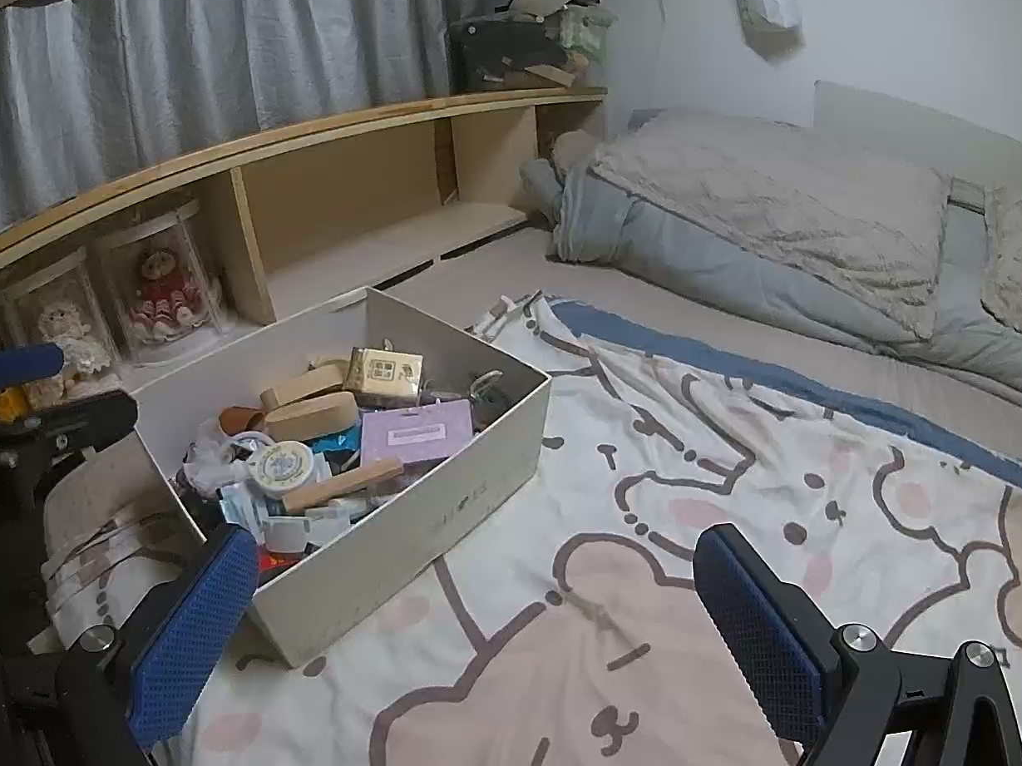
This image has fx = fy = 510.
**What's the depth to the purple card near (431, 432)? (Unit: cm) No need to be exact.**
about 42 cm

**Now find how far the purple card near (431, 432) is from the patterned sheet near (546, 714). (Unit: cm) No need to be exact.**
about 24 cm

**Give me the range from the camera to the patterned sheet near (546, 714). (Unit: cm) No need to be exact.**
about 29 cm

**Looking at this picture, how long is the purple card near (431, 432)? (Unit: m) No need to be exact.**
about 0.09 m

